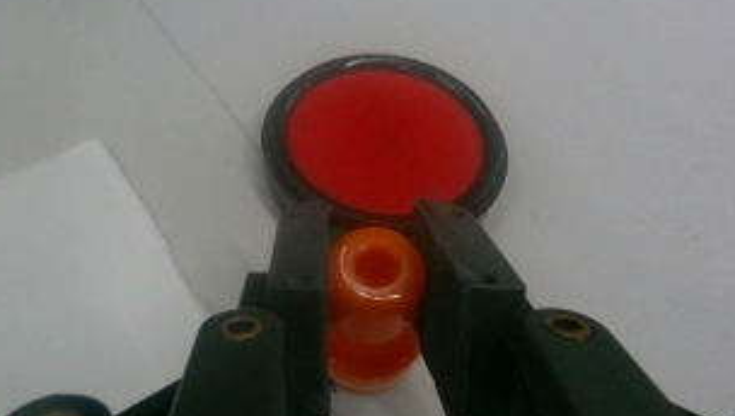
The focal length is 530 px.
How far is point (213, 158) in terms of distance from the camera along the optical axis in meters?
0.154

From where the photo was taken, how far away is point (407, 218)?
13.4 centimetres

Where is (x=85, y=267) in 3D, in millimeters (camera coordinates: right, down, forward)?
(-72, 15, 128)

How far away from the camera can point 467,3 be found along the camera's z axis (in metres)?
0.214

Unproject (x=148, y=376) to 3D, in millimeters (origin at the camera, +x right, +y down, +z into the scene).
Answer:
(-50, 38, 115)

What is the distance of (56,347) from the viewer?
0.116 meters

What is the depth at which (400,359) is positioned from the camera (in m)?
0.092

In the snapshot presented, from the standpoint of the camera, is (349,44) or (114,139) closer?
(114,139)

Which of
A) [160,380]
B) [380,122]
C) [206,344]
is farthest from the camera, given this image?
[380,122]

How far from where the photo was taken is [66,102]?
0.160 m

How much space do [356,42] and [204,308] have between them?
4.47 inches

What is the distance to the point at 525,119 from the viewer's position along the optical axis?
17.8cm

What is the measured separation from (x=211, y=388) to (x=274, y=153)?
9.3cm

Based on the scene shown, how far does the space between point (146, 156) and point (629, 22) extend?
0.190 m

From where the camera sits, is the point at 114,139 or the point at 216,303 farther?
the point at 114,139

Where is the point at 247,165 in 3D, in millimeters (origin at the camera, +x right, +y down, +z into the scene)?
(-36, -13, 154)

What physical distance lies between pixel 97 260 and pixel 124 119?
5.1 centimetres

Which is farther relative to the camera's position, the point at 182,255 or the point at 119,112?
the point at 119,112

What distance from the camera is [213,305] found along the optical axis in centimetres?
12.7

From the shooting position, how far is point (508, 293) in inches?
2.82

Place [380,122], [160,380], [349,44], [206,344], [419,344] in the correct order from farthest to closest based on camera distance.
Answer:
[349,44]
[380,122]
[160,380]
[419,344]
[206,344]

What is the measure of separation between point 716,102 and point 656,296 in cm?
9.1

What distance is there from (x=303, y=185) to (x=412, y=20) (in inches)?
3.94
